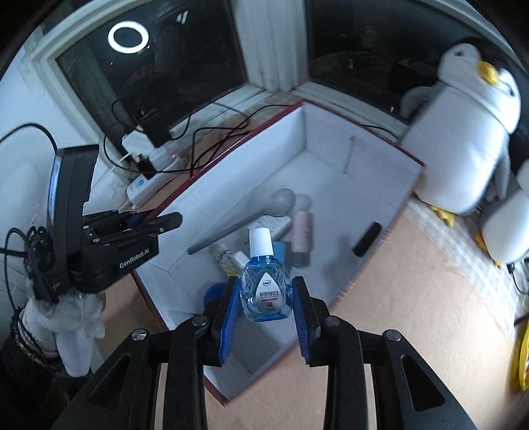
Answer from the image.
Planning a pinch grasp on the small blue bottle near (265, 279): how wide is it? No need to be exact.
3 cm.
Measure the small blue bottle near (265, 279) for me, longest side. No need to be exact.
6 cm.
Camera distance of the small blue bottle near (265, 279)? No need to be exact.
11 cm.
